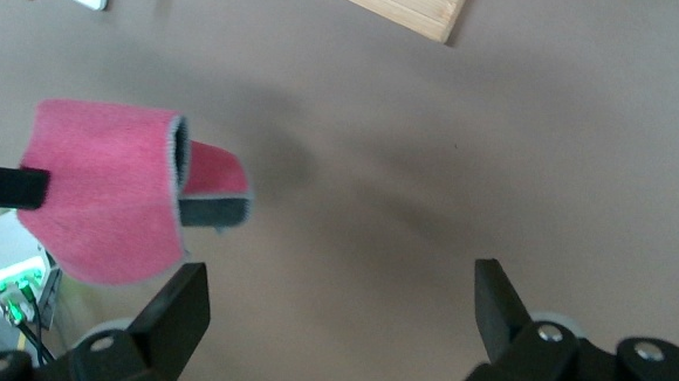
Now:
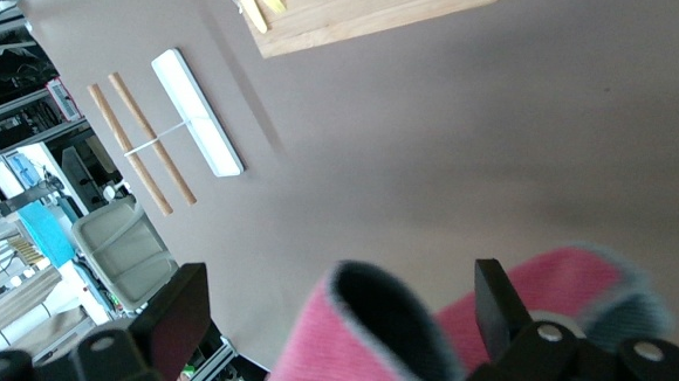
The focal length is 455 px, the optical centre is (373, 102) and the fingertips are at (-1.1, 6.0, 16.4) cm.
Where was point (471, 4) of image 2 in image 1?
[419, 30]
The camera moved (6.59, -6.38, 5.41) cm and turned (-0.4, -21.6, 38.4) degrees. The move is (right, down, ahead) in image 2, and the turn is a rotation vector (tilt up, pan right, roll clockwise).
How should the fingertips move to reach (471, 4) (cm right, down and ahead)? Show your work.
Match in image 1: (419, 30)
Lens distortion: small
Corrected for the turn = (419, 30) rotated by (0.4, 21.6, -38.4) degrees = (530, -53)
Shift in x = 530 - 471 = 59 px
Pixels from centre = 530 - 373 = 157 px
Depth = (focal length × move right - pixels from centre × move ahead) / shift = (455 × 6.59 - 157 × 5.41) / 59 = (2998.45 - 849.37) / 59 = 2149.08 / 59 = 36.4 cm
Right of the camera = (x - centre x) × depth / focal length = (471 - 373) × 36.4 / 455 = 7.8 cm
Down from the camera = (y - centre y) × depth / focal length = (4 - 102) × 36.4 / 455 = -7.8 cm
From the fingertips = (right, down, depth) - fingertips = (7.8, -7.8, 36.4) - (-1.1, 6.0, 16.4) = (8.9, -13.8, 20.0) cm
Would the fingertips close on that exact spot? no
